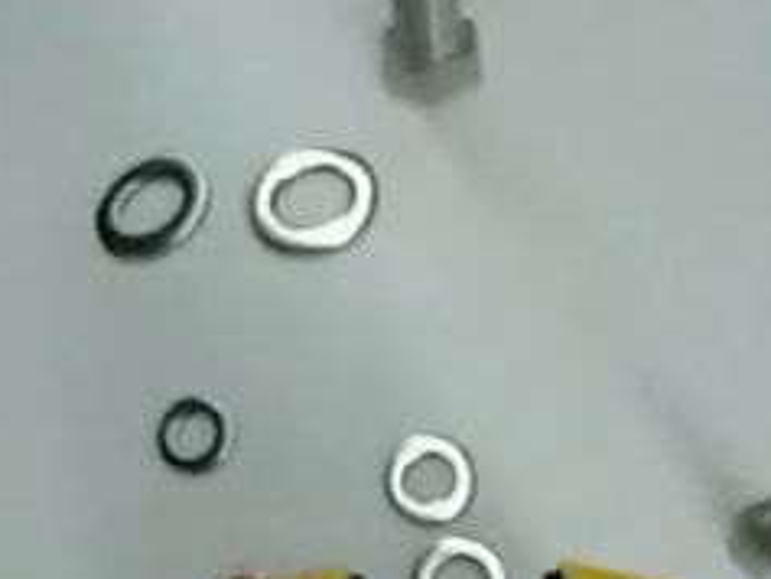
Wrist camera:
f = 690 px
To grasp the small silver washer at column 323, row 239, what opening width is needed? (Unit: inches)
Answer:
Approximately 1.4 in.
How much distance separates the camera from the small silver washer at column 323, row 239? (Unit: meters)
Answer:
Approximately 0.177 m.
